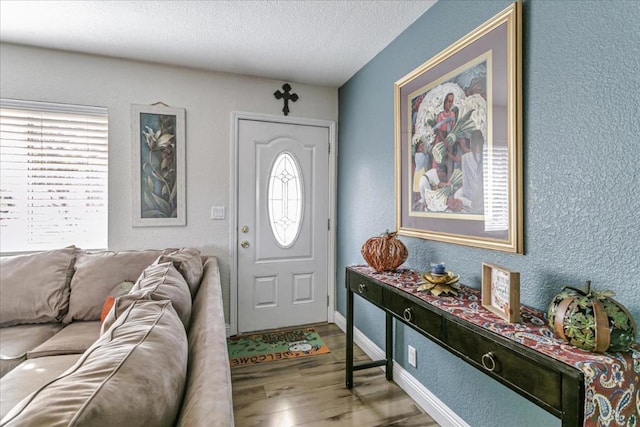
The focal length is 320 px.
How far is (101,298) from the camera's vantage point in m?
2.09

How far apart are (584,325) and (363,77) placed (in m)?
2.40

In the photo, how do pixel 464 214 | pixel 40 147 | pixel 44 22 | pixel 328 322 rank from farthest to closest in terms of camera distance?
pixel 328 322 → pixel 40 147 → pixel 44 22 → pixel 464 214

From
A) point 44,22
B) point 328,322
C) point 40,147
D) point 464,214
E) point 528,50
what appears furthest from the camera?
point 328,322

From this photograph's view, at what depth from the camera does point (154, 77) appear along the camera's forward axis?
2.73m

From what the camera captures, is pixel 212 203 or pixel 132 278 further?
pixel 212 203

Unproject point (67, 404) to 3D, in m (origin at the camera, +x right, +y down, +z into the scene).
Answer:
(-0.44, 0.34, 0.57)

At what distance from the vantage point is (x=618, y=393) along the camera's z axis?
0.84m

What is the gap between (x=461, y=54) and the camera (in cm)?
166

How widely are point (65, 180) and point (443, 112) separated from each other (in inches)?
111

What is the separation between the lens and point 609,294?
93 cm

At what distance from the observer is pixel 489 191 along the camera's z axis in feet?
4.94

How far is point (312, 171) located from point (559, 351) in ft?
8.28

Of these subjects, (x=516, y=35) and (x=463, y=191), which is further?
(x=463, y=191)

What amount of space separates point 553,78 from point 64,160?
3201 mm

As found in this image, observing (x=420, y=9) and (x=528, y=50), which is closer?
(x=528, y=50)

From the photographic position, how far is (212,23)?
6.93 ft

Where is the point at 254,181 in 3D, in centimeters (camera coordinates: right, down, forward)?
(-61, -30, 301)

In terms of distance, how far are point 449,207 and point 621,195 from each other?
30.1 inches

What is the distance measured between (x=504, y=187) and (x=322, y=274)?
2.13 meters

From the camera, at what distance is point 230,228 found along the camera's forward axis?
296cm

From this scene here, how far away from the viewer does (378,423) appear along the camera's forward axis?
183cm

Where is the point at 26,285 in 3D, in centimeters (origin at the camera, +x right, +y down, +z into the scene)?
(-184, 45, 202)
